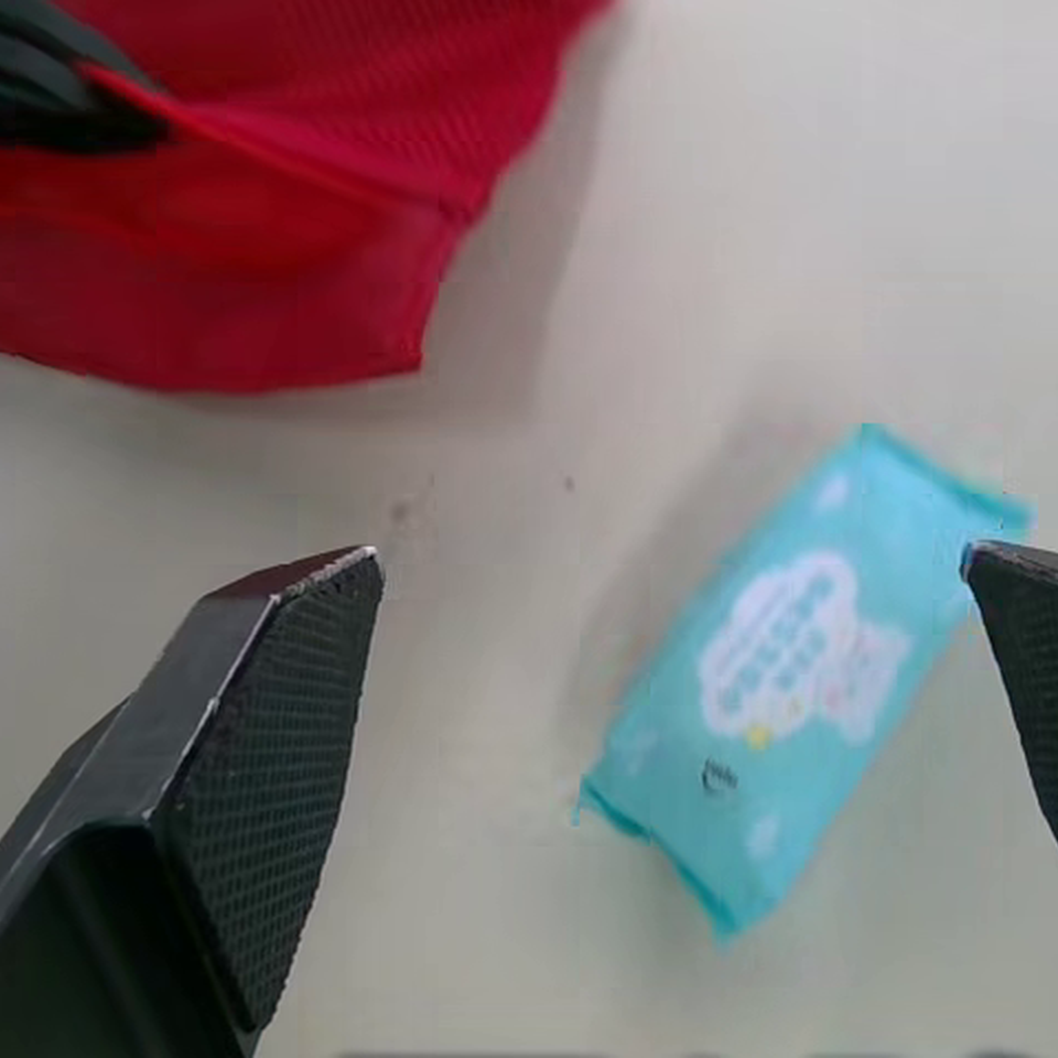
What width must the gripper clear to close on the teal packet?
4.8 cm.
